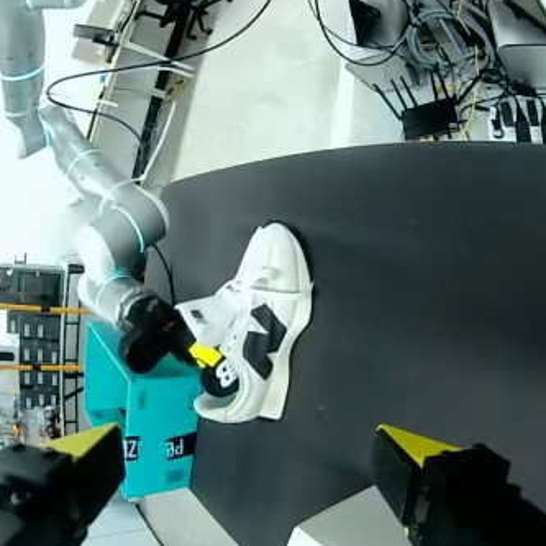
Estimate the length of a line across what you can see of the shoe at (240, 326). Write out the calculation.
Physical size: about 15.5 cm
Edges: (194, 335), (310, 315)
Size in pixels = sqrt((310 - 194)^2 + (335 - 315)^2) = 118 px
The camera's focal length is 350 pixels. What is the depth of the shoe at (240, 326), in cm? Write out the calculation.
Depth = focal length * physical size / size in pixels = 350 * 15.5 / 118 = 46.0 cm
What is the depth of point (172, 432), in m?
0.649
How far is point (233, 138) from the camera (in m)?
2.011
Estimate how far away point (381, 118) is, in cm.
118.1
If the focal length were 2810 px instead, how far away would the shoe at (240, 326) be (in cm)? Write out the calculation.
Depth = focal length * physical size / size in pixels = 2810 * 15.5 / 118 = 369.1 cm
